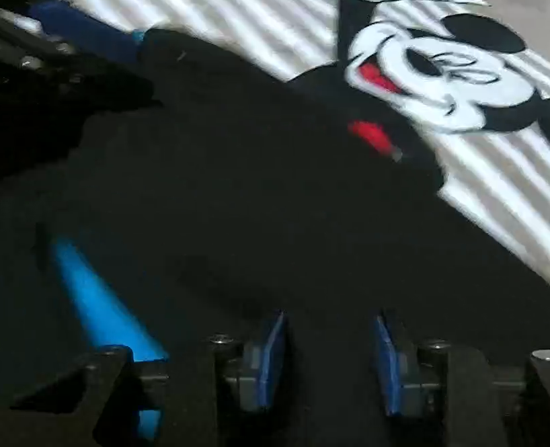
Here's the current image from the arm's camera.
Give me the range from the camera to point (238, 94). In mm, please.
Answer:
217 millimeters
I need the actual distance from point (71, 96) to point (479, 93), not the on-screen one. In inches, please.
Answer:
8.2 inches
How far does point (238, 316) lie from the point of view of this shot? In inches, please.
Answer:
5.7 inches
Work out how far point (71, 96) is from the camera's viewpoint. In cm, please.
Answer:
18.3 centimeters
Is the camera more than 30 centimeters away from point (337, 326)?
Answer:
No
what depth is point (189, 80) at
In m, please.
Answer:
0.221 meters
